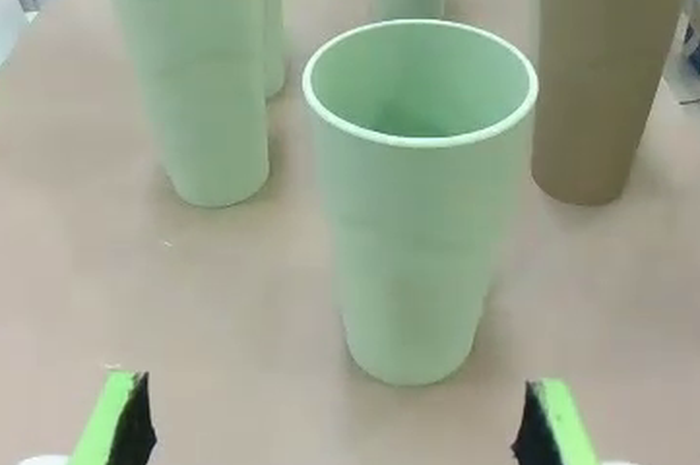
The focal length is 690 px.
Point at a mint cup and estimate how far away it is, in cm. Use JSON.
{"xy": [419, 103], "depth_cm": 30.7}
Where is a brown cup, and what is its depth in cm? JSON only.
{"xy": [588, 35], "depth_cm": 34.0}
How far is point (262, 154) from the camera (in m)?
0.448
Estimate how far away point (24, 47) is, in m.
0.670
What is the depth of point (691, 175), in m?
0.430
